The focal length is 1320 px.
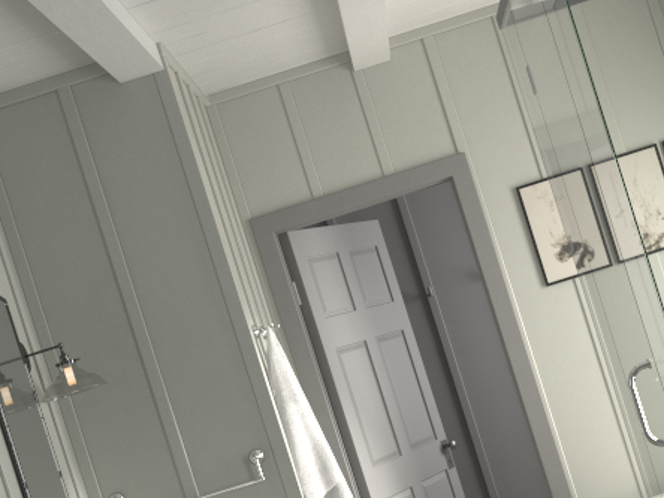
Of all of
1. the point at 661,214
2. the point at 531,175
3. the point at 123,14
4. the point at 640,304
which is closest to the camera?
the point at 661,214

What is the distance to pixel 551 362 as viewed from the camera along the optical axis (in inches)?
230

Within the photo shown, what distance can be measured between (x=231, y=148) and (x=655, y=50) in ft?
10.5

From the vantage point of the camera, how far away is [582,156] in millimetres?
3451

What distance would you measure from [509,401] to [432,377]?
44 cm

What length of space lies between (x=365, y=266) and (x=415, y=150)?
0.76 m

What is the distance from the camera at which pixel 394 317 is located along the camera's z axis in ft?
21.4

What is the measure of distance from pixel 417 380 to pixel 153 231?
6.69 ft

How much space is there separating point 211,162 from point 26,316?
108cm

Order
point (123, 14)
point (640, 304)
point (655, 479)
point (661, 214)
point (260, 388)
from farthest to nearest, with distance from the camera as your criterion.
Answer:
point (260, 388)
point (123, 14)
point (655, 479)
point (640, 304)
point (661, 214)

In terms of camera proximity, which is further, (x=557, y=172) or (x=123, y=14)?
(x=123, y=14)

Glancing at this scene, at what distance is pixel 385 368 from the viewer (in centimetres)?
631

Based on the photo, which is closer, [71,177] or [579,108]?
[579,108]

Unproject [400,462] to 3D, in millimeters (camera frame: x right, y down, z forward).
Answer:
(320, 1007, 6160)

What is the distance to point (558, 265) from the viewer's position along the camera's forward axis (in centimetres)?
585

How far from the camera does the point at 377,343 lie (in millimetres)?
6335

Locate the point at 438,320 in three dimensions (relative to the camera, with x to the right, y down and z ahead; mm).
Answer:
(583, 391, 7173)

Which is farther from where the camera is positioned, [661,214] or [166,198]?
[166,198]

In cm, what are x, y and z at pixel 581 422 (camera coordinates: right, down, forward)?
(111, 77, 581)

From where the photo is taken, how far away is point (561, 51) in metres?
3.31

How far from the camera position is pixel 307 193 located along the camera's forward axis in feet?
19.6

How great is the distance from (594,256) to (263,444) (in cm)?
166

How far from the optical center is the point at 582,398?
582cm
